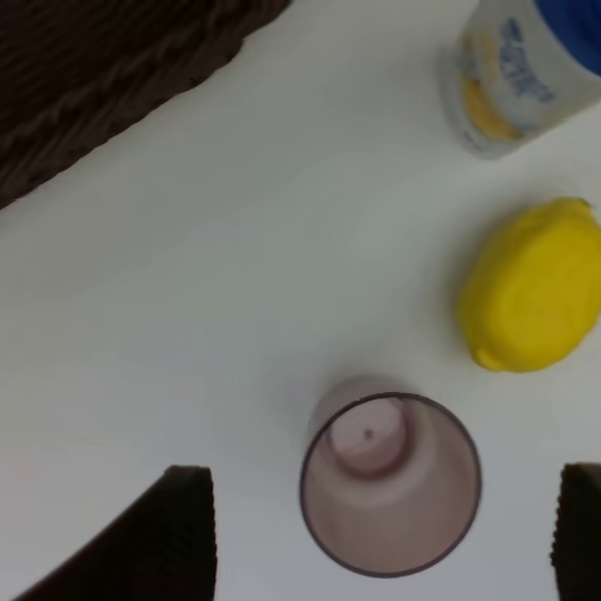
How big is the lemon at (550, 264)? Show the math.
Real size ~ 8.5 cm
Endpoints: (498, 369), (582, 200)
Size in pixels = sqrt((582 - 498)**2 + (369 - 200)**2) = 189 px
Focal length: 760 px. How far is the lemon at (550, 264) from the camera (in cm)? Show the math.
Distance = focal length * real size / size in pixels = 760 * 8.5 / 189 = 34.2 cm
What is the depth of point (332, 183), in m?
0.37
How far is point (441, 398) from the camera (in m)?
0.38
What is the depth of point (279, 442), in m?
0.38
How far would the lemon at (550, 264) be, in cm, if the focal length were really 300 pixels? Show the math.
Distance = focal length * real size / size in pixels = 300 * 8.5 / 189 = 13.5 cm
